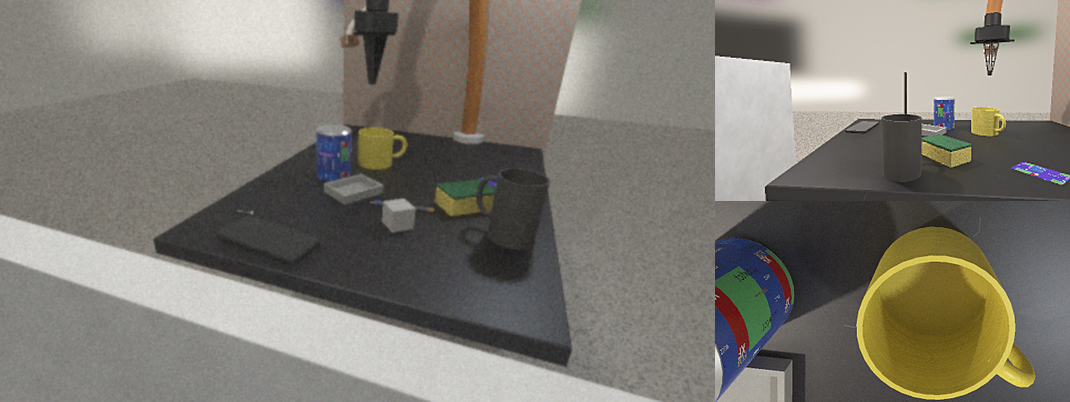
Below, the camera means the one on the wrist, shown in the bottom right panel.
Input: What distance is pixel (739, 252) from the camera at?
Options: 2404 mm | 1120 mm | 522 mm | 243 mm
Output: 243 mm
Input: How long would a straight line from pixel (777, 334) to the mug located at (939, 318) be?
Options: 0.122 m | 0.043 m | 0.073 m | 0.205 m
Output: 0.122 m
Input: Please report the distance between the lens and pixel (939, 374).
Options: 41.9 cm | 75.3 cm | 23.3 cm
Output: 23.3 cm
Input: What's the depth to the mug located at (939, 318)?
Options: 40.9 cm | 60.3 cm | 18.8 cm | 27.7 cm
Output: 27.7 cm
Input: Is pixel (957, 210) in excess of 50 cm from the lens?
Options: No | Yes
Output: No
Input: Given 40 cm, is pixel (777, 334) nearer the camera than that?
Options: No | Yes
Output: Yes
